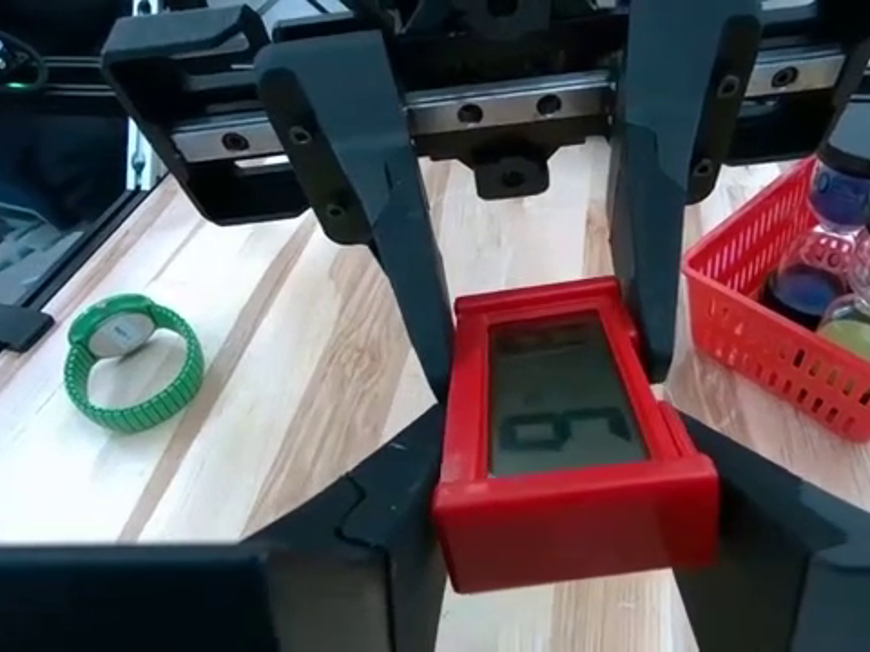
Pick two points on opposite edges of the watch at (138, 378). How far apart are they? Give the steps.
True size ≈ 6.9 cm
Edge pixels: (100, 302), (160, 422)
Size in pixels = √((160 - 100)² + (422 - 302)²) = 134 px
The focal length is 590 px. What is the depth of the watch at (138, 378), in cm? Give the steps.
Distance = focal length × true size / size in pixels = 590 × 6.9 / 134 = 30.4 cm
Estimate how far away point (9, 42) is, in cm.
52.2
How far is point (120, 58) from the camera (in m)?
0.127
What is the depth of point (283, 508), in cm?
25.6
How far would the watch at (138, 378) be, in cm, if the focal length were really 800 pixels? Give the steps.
Distance = focal length × true size / size in pixels = 800 × 6.9 / 134 = 41.2 cm
